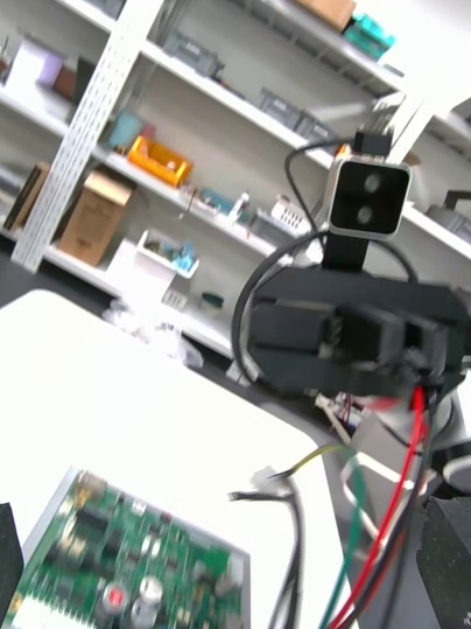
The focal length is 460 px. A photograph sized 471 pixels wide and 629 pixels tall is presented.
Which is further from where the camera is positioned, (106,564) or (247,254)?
(247,254)

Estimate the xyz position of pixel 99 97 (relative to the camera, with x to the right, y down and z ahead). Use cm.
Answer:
(-66.5, -106.4, 220.8)

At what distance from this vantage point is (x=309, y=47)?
2.492 meters

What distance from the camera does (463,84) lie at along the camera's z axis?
2595 millimetres

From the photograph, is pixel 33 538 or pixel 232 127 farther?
pixel 232 127

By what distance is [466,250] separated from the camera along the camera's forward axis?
8.220 ft

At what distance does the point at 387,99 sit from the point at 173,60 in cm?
122.5

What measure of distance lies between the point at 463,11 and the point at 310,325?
3.068 meters

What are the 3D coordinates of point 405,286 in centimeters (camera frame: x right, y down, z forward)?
(9.3, -1.5, 25.0)

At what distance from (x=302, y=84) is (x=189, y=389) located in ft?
7.516

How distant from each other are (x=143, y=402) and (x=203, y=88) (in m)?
1.899

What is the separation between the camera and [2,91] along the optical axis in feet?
7.240

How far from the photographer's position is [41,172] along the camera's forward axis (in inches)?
89.50

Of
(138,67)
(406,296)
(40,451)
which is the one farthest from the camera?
(138,67)

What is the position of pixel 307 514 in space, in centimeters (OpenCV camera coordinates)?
(12.0, 33.5, 76.9)

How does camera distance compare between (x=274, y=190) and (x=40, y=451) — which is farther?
(x=274, y=190)

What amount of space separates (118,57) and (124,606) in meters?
2.381

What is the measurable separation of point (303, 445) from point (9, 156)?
2.480 meters

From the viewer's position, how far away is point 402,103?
236.7 cm

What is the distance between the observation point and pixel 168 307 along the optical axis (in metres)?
2.623

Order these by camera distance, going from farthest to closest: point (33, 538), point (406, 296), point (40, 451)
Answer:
point (40, 451) → point (33, 538) → point (406, 296)

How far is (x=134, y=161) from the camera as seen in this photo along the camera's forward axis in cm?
235.8

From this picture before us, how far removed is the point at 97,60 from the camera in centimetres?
240.3
